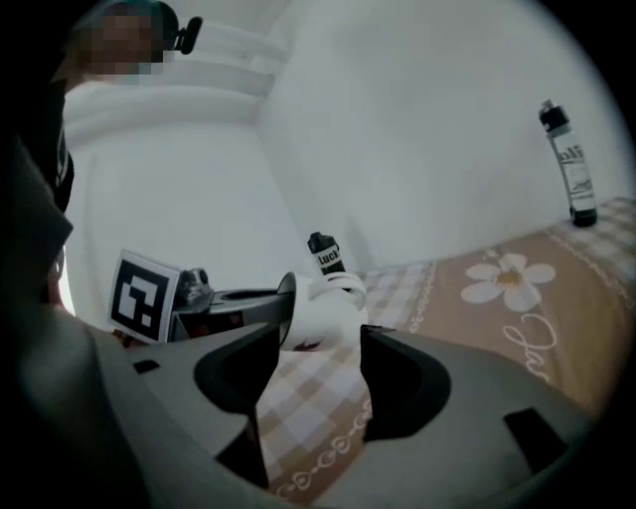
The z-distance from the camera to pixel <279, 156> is 0.700 meters.
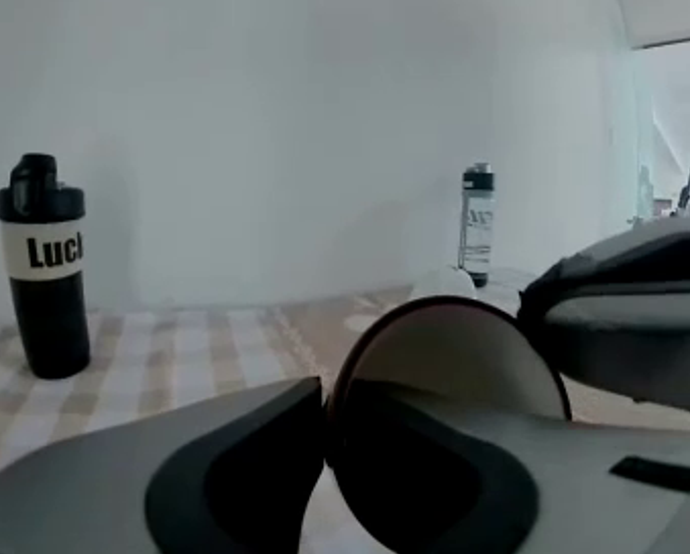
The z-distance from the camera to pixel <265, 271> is 0.493 meters.
